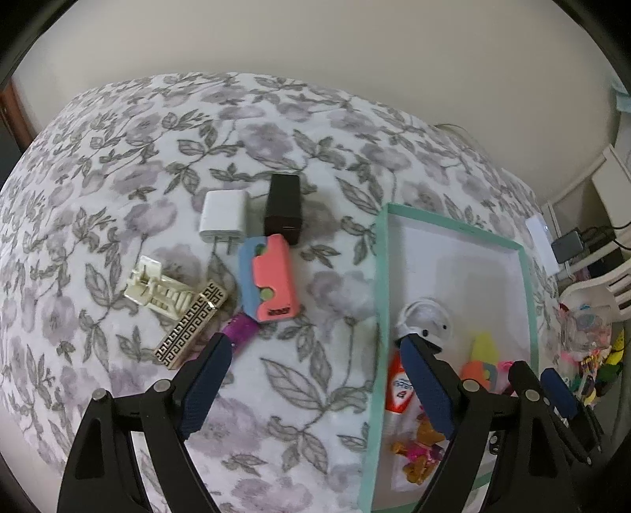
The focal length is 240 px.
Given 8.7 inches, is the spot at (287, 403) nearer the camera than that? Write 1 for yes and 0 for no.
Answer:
1
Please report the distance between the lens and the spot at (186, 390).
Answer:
The range from the camera to the spot at (186, 390) is 2.6 inches.
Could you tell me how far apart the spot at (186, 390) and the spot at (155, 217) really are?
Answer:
The distance of the spot at (186, 390) from the spot at (155, 217) is about 7.8 inches.
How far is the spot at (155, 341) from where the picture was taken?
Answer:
The camera is separated from the spot at (155, 341) by 6.4 inches.
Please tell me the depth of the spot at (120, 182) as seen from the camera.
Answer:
The picture puts the spot at (120, 182) at a depth of 8.0 inches.
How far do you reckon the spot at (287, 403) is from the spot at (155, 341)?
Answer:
distance from the spot at (287, 403) to the spot at (155, 341) is roughly 4.6 inches
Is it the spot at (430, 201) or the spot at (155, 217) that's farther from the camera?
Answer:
As for the spot at (430, 201) and the spot at (155, 217), the farther away is the spot at (430, 201).
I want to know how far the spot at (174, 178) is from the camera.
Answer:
The camera is separated from the spot at (174, 178) by 8.5 inches.
